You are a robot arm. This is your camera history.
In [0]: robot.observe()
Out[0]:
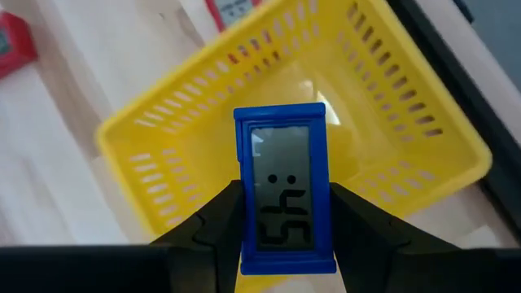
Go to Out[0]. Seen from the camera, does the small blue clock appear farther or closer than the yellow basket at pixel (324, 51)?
closer
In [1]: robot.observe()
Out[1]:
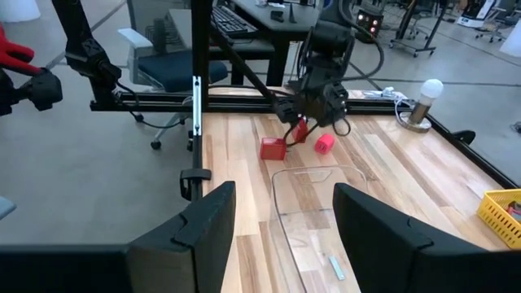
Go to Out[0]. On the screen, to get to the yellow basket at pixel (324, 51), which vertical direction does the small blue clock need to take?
up
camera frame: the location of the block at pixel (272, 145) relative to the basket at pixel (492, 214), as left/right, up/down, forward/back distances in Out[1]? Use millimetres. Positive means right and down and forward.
-443, -141, +76
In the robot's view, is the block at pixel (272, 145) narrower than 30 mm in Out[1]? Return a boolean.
false
